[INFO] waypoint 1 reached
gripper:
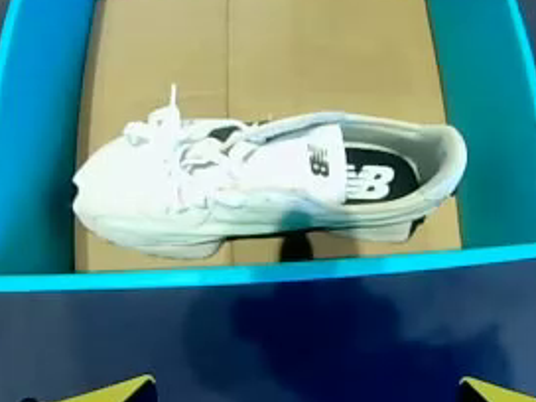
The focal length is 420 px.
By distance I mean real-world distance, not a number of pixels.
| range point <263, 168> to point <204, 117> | 5.1 in. |
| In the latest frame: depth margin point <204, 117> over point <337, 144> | 4.4 in. |
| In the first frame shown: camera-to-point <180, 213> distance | 10.7 in. |
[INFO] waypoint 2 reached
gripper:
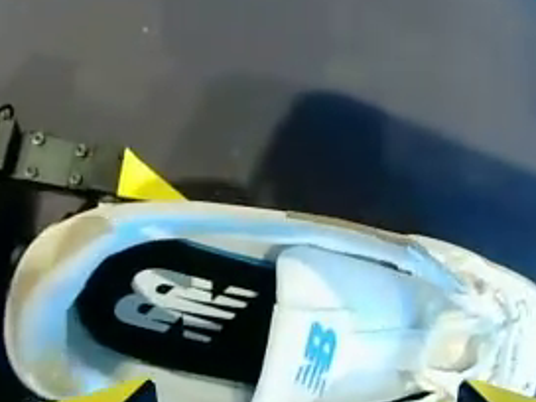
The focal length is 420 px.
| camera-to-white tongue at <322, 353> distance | 5.1 in. |
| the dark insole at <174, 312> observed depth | 6.8 in. |
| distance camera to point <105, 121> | 8.2 in. |
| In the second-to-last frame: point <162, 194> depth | 10.7 in. |
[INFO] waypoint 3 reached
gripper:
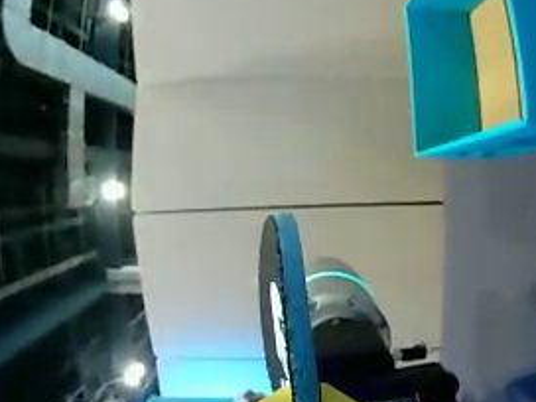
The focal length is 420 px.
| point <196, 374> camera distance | 83.9 in. |
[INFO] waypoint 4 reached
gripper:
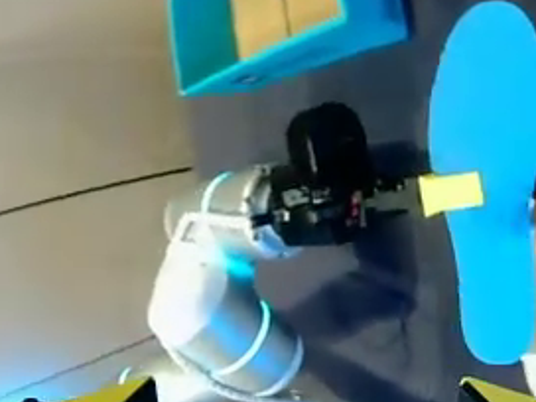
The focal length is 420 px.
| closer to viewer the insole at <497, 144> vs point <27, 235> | The insole at <497, 144>. |
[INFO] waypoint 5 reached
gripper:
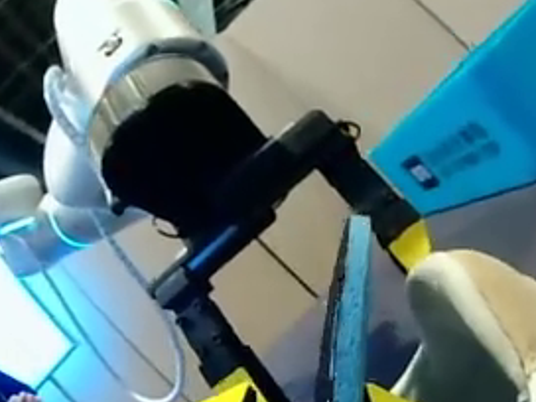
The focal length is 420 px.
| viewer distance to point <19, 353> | 58.9 in. |
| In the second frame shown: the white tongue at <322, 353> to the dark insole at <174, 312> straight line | 2.8 in. |
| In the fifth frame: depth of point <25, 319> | 60.5 in. |
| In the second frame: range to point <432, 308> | 5.7 in. |
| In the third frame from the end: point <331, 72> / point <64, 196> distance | 164.1 in. |
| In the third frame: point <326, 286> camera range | 15.0 in. |
